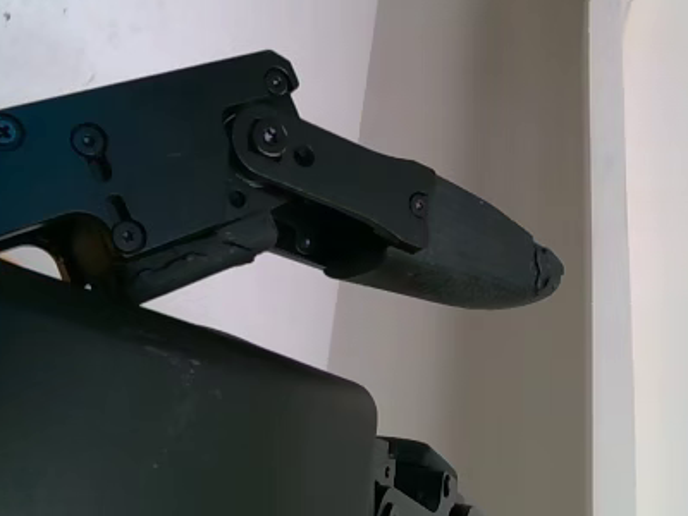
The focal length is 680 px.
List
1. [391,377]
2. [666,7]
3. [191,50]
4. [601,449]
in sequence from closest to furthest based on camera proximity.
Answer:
1. [191,50]
2. [601,449]
3. [391,377]
4. [666,7]

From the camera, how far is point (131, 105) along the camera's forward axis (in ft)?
0.26

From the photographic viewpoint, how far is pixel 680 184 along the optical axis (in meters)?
0.81

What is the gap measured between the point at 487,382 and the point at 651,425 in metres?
0.18

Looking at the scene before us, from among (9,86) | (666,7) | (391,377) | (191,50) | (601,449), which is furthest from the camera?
(666,7)

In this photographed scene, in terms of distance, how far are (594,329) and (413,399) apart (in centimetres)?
19.7

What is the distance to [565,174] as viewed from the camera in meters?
0.83

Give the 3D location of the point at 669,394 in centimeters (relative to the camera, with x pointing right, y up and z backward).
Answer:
(34.3, -14.4, -73.1)

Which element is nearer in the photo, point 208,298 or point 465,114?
point 208,298

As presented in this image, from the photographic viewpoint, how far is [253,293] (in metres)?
0.52

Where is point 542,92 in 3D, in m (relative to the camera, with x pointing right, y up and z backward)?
(0.260, 0.218, -0.885)

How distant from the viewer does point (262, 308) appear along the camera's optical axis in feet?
1.78

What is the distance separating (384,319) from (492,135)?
0.30 m

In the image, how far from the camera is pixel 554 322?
0.73m

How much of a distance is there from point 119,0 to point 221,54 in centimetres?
11.8

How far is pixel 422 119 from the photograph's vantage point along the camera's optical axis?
0.88 meters

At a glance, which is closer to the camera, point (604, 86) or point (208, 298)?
point (208, 298)

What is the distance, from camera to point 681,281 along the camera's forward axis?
2.514 feet

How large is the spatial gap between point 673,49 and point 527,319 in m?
0.43

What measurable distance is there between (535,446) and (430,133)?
405 millimetres

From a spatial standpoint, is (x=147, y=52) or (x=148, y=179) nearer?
(x=148, y=179)

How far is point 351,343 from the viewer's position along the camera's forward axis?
755mm

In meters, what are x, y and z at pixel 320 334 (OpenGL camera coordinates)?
(-0.024, -0.077, -0.691)
